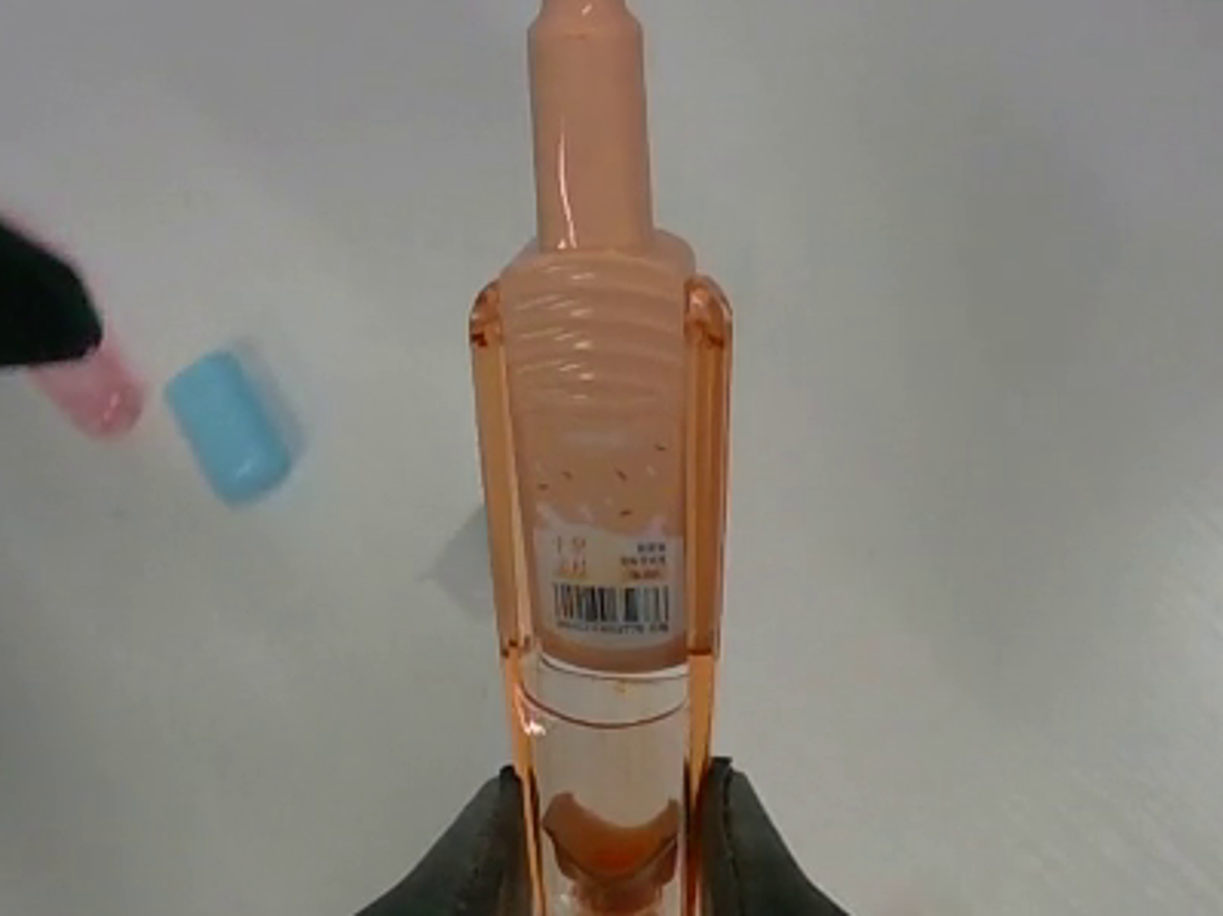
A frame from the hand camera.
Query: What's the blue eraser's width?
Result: 1.0 in
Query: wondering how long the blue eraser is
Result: 1.6 in
